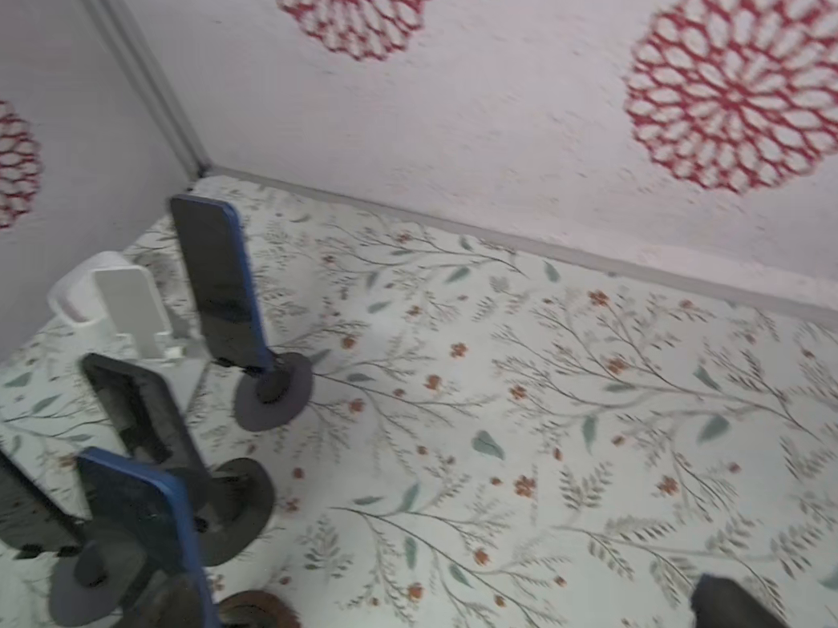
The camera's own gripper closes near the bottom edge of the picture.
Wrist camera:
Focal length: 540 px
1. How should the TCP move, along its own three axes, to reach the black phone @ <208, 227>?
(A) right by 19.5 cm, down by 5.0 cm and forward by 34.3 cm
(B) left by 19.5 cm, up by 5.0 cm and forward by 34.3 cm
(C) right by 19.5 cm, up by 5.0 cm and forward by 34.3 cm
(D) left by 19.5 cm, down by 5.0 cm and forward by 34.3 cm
D
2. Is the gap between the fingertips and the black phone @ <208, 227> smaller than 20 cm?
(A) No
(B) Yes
A
